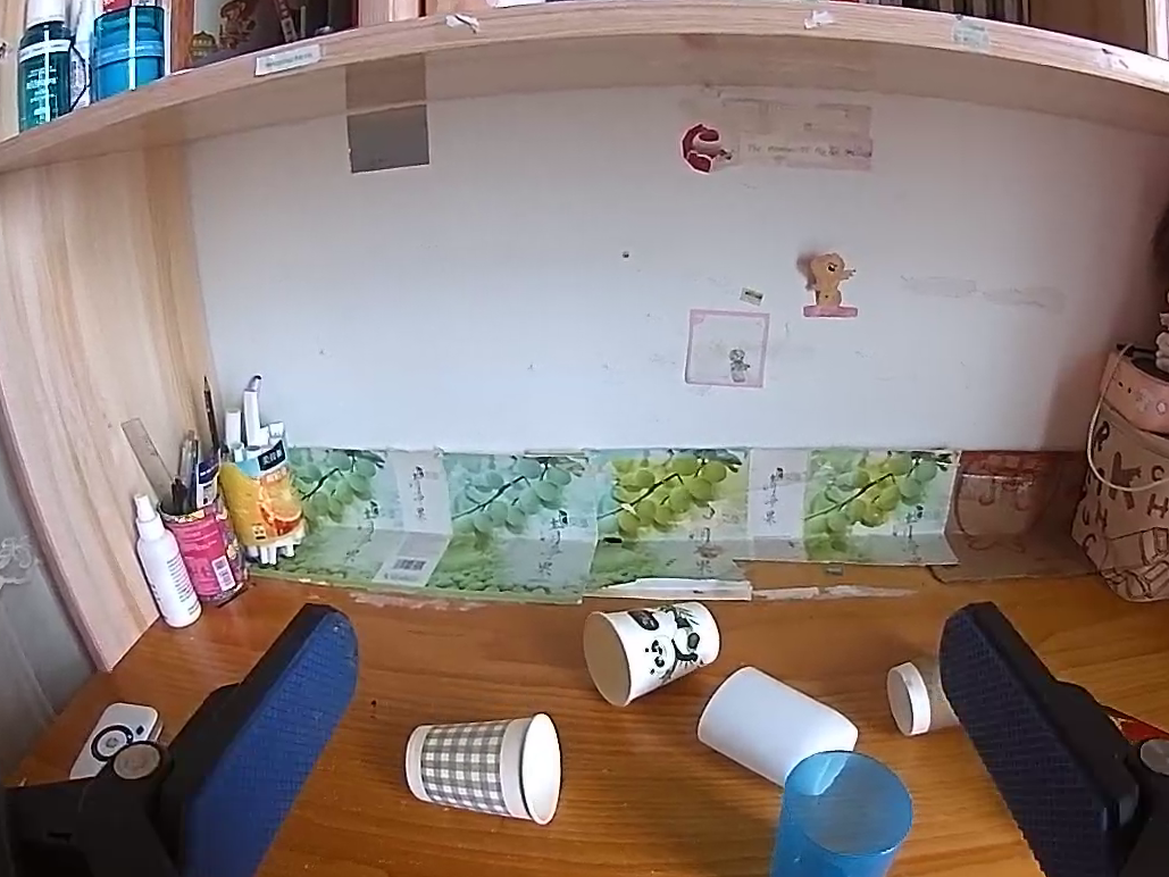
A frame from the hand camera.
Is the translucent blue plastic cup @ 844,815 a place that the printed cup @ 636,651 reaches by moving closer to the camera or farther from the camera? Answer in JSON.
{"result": "closer"}

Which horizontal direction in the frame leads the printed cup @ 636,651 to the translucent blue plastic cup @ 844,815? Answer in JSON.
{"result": "right"}

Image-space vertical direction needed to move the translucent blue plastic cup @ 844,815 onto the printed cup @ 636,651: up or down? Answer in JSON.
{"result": "up"}

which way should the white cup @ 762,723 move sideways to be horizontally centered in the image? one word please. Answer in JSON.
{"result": "left"}

